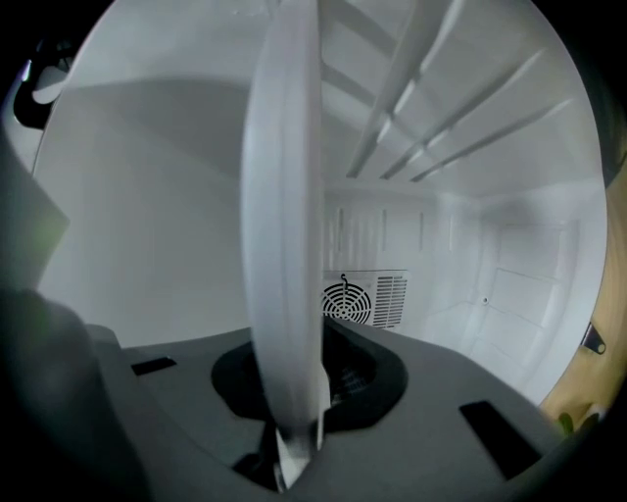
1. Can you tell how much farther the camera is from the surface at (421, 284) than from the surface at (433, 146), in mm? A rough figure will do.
Roughly 120 millimeters.
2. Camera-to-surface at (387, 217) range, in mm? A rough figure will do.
Maybe 186 millimeters.
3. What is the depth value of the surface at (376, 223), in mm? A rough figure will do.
Its depth is about 188 millimeters.
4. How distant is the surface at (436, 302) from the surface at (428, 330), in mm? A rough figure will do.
It's about 60 millimeters.
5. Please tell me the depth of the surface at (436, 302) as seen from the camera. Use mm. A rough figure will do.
Maybe 202 millimeters.
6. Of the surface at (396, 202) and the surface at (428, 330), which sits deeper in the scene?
It would be the surface at (428, 330).
